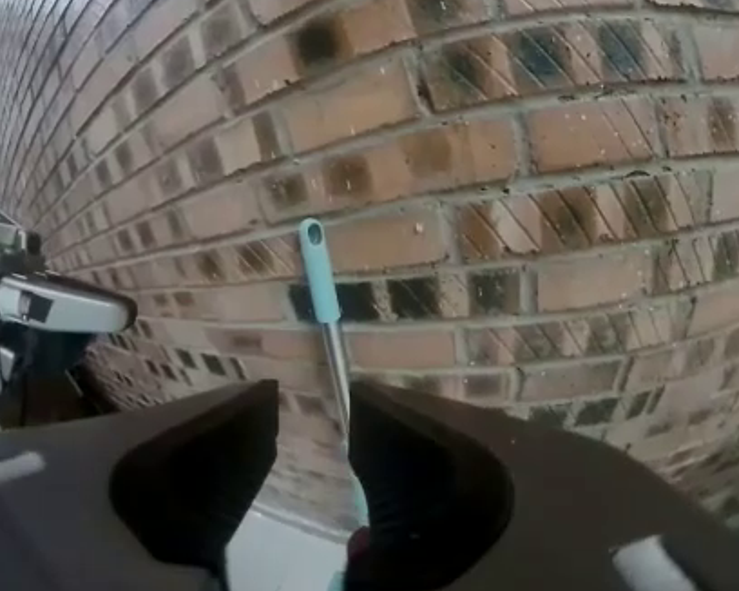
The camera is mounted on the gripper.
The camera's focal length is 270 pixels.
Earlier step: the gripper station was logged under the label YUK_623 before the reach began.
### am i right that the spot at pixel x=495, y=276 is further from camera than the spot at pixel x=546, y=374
No.

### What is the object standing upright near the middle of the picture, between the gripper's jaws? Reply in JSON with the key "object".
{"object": "long-handled tool with a light blue grip and a metal shaft"}

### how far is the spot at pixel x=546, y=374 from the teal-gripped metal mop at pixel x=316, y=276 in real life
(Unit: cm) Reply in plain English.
About 26.5 centimetres.

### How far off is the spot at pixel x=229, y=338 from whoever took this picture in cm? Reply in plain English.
38.0 centimetres or so.

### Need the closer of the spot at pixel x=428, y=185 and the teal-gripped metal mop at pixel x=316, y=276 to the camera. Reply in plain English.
The spot at pixel x=428, y=185.

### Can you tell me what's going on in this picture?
A dark two-jawed gripper is positioned around a long-handled tool with a light blue grip, in front of a patterned brick wall.

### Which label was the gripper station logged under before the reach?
YUK_623

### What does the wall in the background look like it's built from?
The wall appears to be made of bricks with mortar between them.

